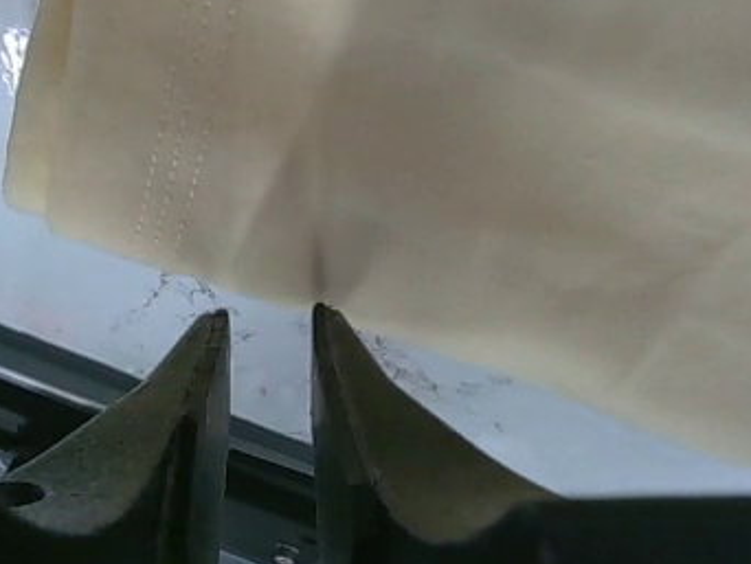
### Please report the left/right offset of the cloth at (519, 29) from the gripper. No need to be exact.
right 0.04 meters

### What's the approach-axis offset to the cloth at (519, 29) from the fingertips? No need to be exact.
0.02 meters

